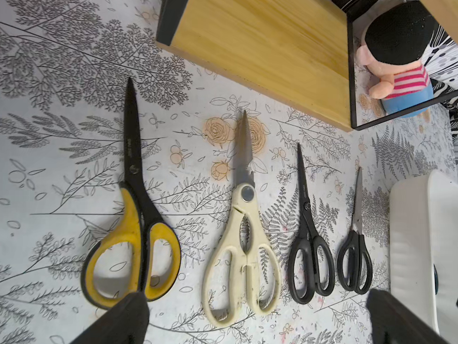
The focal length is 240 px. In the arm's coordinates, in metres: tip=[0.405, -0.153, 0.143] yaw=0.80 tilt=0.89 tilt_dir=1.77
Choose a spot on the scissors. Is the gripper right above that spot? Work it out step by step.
Scissors: at (136, 231)
Where the gripper would land: (163, 261)
Gap right in the image ≈ -0.025 m
Gap up in the image ≈ 0.023 m
Image right, in the arm's axes = (cos(yaw), sin(yaw)) = (cos(0.80), sin(0.80)) = (0.697, 0.717)
Image up, in the arm's axes = (-sin(yaw), cos(yaw)) = (-0.717, 0.697)
Move = gap right · image right + gap up · image up = -0.025 · (0.697, 0.717) + 0.023 · (-0.717, 0.697) = (-0.034, -0.002) m
New position = tip + move = (0.405, -0.153) + (-0.034, -0.002) = (0.371, -0.155) m
Length of the move = √((-0.034)² + (-0.002)²) = 0.034 m
Lined up (within 0.02 m)? 0.034 ≥ 0.02, so no
